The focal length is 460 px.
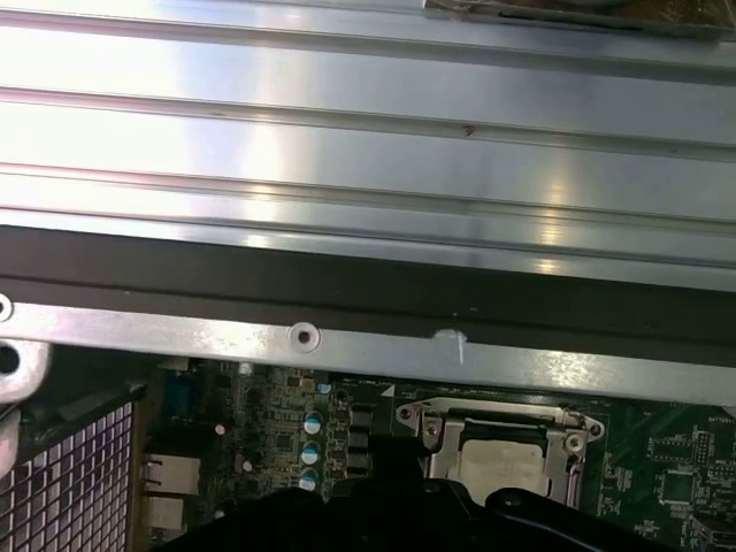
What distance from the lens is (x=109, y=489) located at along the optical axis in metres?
0.177

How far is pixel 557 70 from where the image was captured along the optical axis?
0.792ft

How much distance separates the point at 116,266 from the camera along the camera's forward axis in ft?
0.236

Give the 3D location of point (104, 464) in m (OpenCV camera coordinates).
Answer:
(-0.101, 0.070, 0.172)

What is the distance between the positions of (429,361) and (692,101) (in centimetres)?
25.9

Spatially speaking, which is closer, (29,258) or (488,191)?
(29,258)

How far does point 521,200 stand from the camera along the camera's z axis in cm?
24.4

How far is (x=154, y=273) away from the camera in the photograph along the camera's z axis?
2.84 inches

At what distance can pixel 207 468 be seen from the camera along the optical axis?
21.3 cm

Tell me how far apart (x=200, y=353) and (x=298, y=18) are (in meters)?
0.220

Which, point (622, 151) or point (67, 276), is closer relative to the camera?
point (67, 276)

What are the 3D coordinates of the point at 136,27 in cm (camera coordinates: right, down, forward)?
(-12.0, -13.2, 23.2)

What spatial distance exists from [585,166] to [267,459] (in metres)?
0.227

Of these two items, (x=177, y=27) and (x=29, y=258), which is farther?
(x=177, y=27)

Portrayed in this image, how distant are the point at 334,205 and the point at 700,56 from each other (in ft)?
0.694

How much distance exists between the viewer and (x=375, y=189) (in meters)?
0.244

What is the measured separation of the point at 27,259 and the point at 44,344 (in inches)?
0.57

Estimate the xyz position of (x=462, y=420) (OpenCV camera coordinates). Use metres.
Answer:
(0.046, 0.068, 0.222)

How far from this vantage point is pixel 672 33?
238mm

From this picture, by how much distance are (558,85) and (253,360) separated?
0.238 meters

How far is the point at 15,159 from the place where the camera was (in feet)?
0.768
